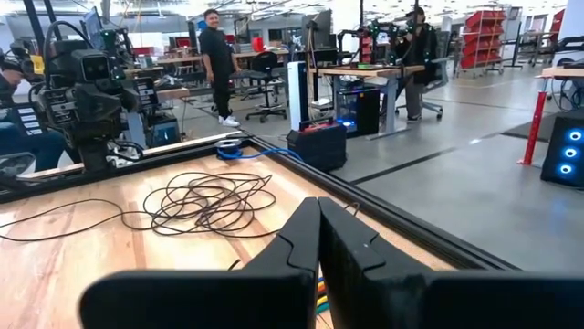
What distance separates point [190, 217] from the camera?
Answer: 48.3 cm, roughly.
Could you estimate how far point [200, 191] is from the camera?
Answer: 56.9 cm, roughly.
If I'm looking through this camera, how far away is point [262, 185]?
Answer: Roughly 57.5 cm.
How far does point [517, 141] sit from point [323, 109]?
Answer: The distance is about 228.0 cm.
